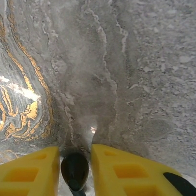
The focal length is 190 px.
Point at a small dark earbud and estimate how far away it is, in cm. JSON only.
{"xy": [74, 171], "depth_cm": 8.6}
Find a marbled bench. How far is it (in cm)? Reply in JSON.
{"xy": [136, 38], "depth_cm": 7.0}
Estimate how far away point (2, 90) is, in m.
0.09
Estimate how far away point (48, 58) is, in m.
0.08
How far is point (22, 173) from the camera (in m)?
0.07
